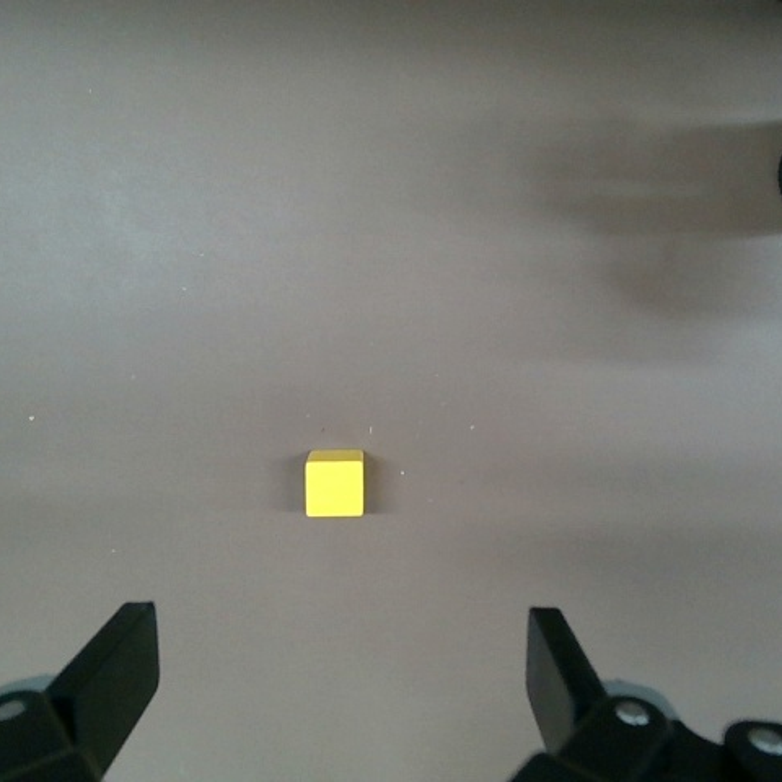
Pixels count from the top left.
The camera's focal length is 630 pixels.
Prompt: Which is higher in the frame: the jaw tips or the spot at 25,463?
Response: the spot at 25,463

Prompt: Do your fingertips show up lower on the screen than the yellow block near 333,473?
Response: yes

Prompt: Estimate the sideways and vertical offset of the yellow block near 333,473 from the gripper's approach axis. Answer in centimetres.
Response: left 3.5, down 5.3

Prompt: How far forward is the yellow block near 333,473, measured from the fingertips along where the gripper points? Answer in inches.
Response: 14.9

